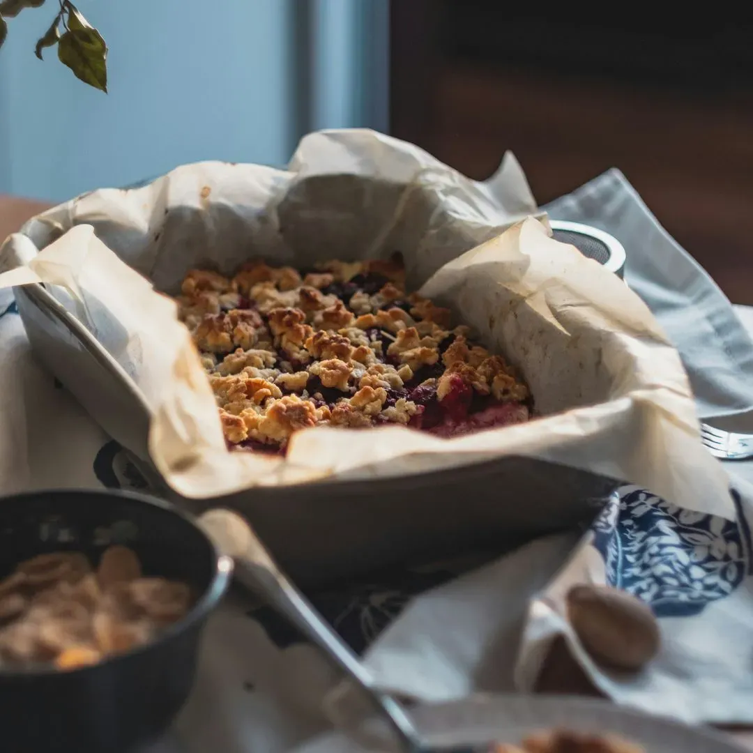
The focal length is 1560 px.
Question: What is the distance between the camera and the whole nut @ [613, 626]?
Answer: 61.8 cm

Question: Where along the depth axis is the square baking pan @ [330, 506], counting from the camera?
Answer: 63.4 cm

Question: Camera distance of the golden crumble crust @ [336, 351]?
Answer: 84.6 cm

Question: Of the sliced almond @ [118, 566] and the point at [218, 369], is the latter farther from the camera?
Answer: yes

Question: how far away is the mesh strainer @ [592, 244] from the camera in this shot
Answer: 90.7 cm

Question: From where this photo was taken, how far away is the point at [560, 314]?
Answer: 78.9 cm

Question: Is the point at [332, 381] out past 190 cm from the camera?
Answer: no

